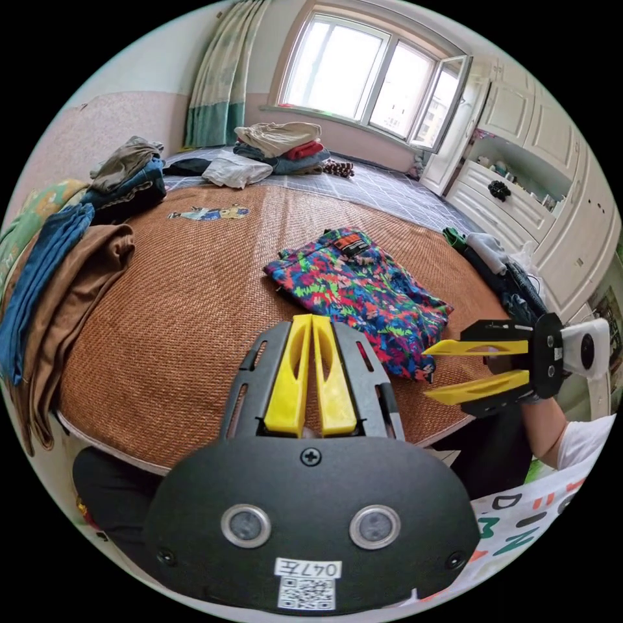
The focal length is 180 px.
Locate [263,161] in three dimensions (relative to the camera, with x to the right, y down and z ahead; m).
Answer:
(-0.284, -0.880, 0.792)

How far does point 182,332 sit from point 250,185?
2.560 feet

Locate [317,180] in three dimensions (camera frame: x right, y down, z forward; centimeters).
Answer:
(2.6, -86.3, 97.2)

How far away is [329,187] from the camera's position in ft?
3.060

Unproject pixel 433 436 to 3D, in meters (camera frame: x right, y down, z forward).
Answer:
(0.237, 0.236, 0.266)

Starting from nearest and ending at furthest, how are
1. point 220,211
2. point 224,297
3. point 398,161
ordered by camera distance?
point 224,297 → point 220,211 → point 398,161

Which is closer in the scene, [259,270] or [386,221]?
[259,270]

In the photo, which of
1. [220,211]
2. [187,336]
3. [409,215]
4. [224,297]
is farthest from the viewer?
[409,215]

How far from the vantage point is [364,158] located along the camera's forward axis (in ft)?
7.393

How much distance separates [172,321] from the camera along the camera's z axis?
252 mm

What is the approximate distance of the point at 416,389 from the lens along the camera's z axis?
0.301 m

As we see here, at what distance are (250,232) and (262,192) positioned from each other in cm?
36.1

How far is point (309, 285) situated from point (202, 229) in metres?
0.375

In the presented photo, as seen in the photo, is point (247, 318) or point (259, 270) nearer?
point (247, 318)

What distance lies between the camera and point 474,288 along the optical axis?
0.675 meters

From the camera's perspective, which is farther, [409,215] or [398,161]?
[398,161]

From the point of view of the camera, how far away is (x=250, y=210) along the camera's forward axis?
543 mm

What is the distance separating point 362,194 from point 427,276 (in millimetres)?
828

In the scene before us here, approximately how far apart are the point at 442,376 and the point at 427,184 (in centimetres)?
332.9

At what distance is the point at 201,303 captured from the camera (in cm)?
29.3

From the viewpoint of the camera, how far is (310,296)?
0.324 meters

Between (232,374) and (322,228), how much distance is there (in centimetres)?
52.7

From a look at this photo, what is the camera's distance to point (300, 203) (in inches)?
26.62
